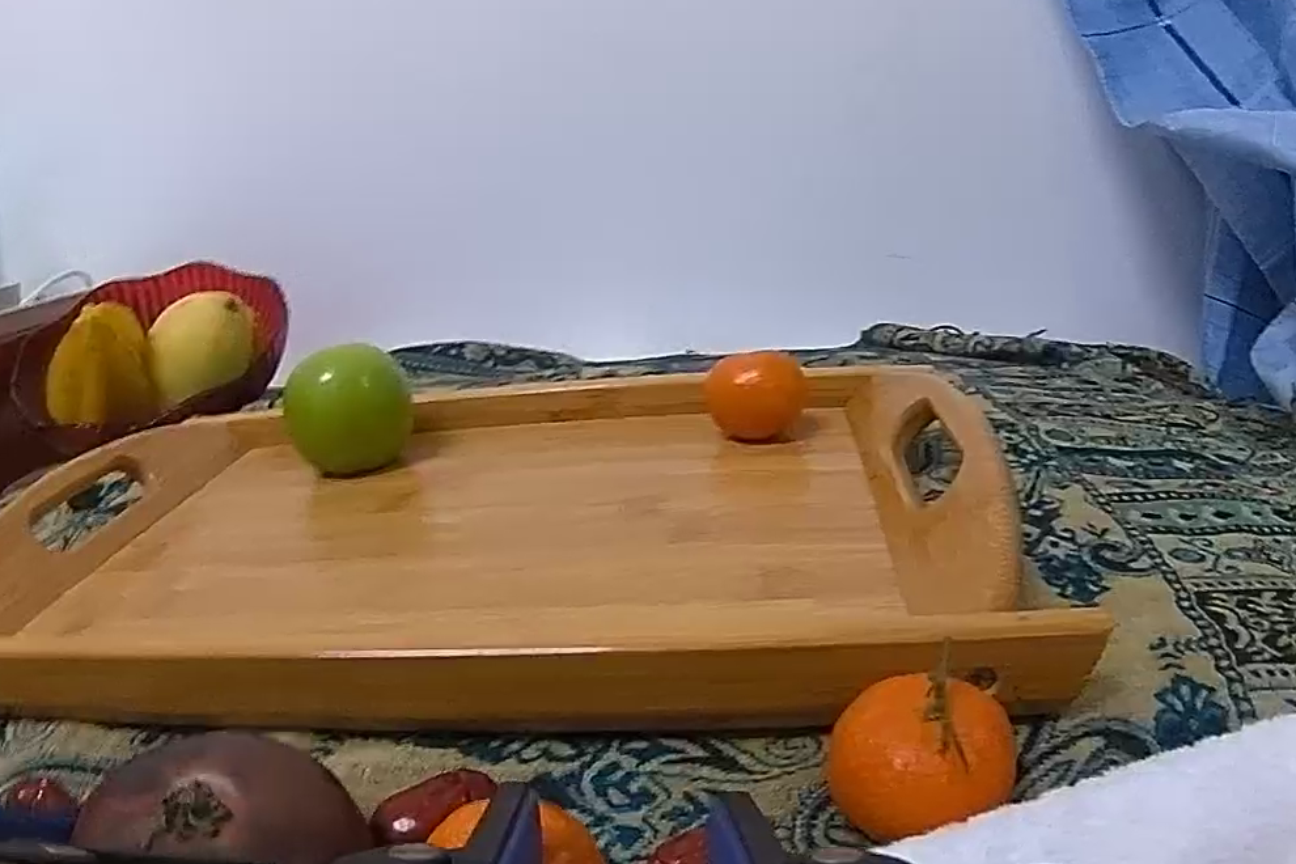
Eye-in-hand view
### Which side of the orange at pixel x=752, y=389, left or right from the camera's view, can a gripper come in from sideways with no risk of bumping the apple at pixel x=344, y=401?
right

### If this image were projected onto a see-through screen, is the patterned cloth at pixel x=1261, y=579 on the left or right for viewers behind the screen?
left

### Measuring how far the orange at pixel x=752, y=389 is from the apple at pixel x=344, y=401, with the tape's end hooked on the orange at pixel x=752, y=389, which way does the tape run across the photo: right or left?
left

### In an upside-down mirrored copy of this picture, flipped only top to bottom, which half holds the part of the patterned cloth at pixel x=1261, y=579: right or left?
right

